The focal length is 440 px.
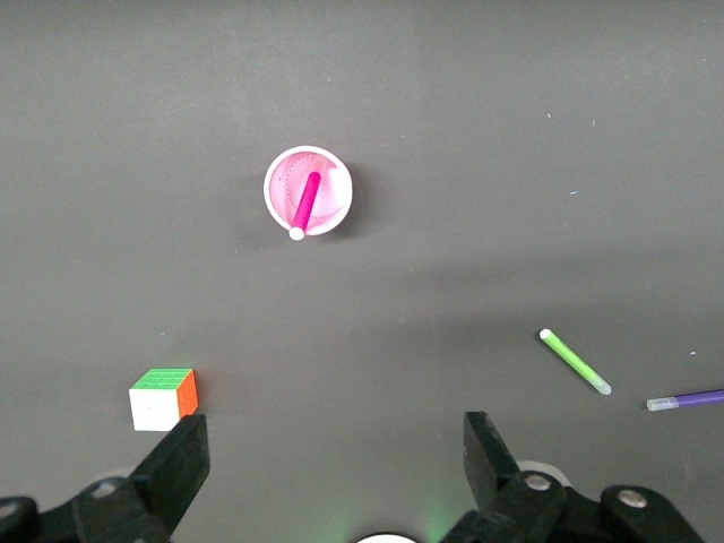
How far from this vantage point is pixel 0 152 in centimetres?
53.4

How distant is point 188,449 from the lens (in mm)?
135

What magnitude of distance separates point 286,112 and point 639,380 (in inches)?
23.19

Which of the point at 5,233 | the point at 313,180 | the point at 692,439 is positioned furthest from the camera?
the point at 692,439

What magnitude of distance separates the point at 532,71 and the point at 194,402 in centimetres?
60.4

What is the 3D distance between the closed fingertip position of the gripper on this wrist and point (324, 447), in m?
0.510

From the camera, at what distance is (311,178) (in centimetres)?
49.0

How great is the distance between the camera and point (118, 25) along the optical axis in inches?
19.54

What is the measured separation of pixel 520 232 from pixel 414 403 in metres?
0.274

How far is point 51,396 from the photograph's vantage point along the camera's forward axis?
62.0 cm

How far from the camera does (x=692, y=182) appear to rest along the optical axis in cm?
53.4

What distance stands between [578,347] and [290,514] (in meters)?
0.491

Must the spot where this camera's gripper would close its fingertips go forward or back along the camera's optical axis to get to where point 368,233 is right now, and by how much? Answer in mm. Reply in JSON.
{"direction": "forward", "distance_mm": 391}

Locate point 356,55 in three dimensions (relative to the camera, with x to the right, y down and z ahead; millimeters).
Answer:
(-10, -253, 502)

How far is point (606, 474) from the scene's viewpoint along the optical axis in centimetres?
64.2

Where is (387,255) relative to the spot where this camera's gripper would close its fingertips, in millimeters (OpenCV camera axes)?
(38, -89, 398)

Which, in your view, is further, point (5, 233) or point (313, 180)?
point (5, 233)

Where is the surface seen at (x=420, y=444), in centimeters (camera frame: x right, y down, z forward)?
(7.9, 24.3, 63.3)

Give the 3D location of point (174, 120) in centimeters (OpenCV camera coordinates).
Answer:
(-22.9, -18.7, 52.2)

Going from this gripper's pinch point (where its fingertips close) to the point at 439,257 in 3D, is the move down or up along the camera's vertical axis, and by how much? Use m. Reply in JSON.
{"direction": "up", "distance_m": 0.087}

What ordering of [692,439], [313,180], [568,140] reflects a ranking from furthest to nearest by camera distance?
[692,439] > [568,140] > [313,180]

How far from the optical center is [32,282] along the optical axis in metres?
0.576

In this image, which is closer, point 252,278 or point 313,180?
point 313,180

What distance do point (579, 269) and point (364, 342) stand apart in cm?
29.6

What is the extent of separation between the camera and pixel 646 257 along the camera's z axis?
55.8cm

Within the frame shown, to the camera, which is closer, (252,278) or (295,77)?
(295,77)

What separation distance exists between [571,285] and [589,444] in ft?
0.803
